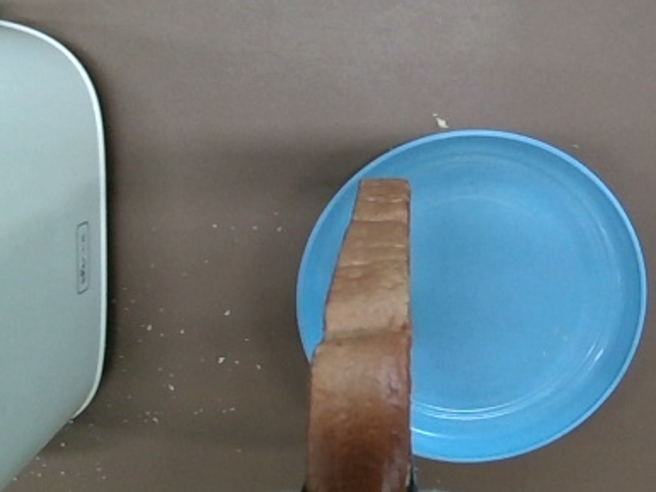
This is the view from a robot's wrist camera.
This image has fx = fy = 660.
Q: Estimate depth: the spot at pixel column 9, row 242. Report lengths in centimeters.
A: 29.0 cm
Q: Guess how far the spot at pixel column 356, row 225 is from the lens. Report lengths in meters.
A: 0.191 m
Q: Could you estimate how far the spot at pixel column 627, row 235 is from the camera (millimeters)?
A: 348 mm
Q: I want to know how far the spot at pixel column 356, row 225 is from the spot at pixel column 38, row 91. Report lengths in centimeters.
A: 19.7 cm
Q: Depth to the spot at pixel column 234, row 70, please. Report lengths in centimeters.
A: 37.1 cm
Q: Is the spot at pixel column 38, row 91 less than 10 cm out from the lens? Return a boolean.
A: False
